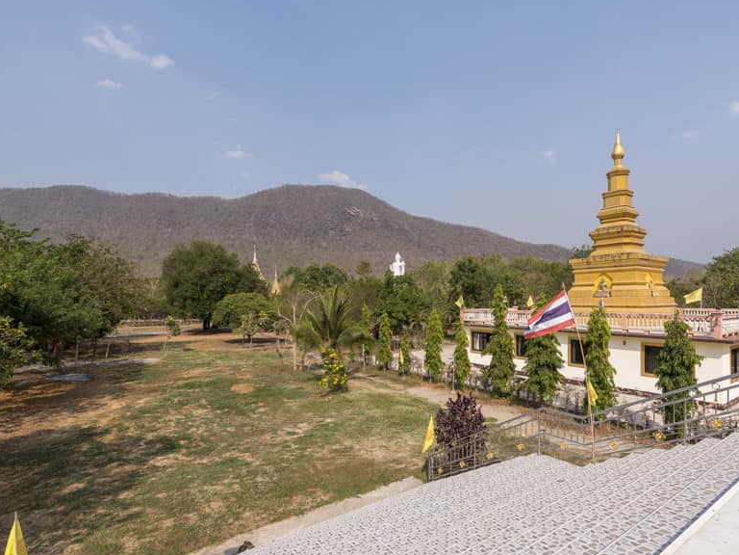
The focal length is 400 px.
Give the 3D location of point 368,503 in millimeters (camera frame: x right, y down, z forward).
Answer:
(-1, 4953, 8804)

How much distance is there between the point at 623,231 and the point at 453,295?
23.8m

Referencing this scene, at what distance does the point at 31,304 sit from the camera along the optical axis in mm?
18353

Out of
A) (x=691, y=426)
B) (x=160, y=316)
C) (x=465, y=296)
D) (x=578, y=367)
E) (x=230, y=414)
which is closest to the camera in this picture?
(x=691, y=426)

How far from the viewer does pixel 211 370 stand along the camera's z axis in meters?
26.1

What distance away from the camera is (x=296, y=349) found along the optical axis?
26.5 meters

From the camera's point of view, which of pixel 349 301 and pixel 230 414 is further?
pixel 349 301

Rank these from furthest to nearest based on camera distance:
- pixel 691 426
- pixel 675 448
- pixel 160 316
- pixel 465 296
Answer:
pixel 160 316 → pixel 465 296 → pixel 691 426 → pixel 675 448

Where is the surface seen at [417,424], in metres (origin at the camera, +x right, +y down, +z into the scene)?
(1.80, 5.42, 14.69)

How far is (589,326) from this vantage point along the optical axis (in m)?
14.7

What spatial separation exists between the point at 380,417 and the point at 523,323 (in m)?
11.3

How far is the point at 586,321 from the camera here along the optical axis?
2034 centimetres

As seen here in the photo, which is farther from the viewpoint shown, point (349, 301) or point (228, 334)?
point (228, 334)

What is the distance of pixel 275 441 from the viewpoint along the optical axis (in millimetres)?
13074

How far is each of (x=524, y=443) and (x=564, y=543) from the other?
7171mm

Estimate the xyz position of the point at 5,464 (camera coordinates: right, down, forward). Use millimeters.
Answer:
(-10006, 5194, 11784)

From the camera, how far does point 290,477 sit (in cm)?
1033

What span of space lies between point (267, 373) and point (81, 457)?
1280 cm

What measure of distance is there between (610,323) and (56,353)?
31687 millimetres

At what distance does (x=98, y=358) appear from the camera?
31.8m

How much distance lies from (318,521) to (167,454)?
6.46m

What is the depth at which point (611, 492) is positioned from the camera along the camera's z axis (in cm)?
565

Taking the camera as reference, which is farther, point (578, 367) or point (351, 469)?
point (578, 367)
